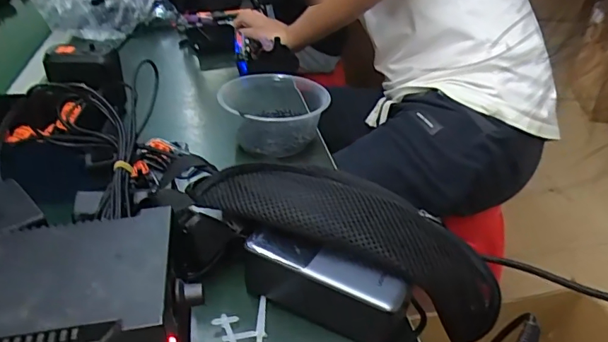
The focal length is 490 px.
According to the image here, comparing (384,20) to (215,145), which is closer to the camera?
(215,145)

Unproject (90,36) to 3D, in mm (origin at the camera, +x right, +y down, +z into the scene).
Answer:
(-408, -258, 941)

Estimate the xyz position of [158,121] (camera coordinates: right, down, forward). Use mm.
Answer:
(-185, -64, 627)

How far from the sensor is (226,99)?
24.78 inches

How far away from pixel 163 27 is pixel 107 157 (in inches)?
23.36

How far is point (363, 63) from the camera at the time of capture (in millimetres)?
1708

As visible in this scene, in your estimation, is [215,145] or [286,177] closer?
[286,177]

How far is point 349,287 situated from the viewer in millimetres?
357

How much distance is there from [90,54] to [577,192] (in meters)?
1.91

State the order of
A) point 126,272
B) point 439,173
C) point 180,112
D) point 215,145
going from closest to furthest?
point 126,272 → point 215,145 → point 180,112 → point 439,173

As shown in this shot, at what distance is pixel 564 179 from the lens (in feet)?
6.57

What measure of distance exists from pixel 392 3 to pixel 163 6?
1.500ft

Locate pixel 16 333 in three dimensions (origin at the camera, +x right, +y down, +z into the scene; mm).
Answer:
(-157, 89, 268)

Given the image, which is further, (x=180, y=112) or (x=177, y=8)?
(x=177, y=8)

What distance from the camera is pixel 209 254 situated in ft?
1.35

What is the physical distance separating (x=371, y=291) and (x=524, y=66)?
670mm

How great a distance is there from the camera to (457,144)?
79.6 cm

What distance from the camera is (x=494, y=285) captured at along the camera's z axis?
1.211 ft

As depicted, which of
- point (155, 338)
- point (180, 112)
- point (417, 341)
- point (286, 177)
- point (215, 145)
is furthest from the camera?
point (180, 112)

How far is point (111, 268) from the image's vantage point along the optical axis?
1.016ft

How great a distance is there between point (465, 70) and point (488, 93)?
0.06m

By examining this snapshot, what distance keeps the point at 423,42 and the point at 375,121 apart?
206 mm

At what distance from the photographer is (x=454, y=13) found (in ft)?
2.90
